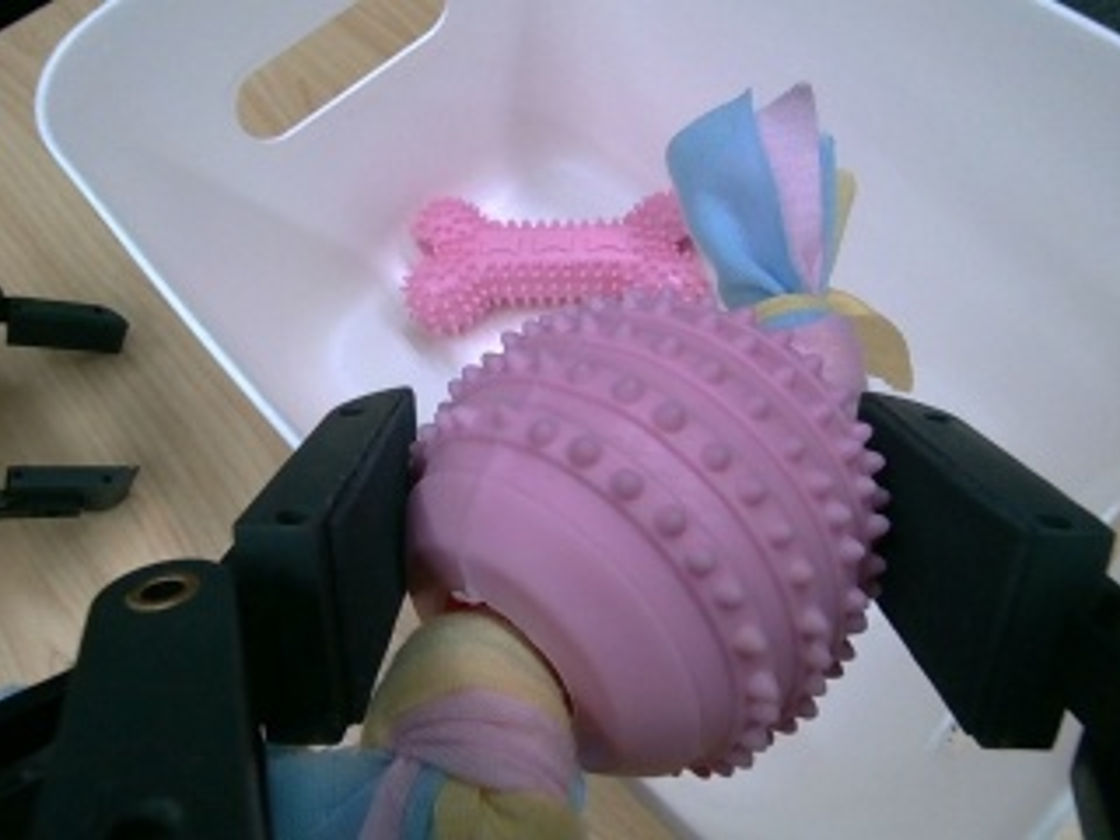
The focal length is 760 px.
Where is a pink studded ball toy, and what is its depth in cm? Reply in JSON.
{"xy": [649, 498], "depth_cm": 7.6}
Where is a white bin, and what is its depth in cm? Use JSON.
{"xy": [1083, 243], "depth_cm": 19.8}
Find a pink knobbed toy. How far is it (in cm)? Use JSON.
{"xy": [495, 264], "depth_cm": 28.9}
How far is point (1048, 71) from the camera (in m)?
0.181
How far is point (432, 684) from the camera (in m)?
0.072
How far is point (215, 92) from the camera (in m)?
0.221
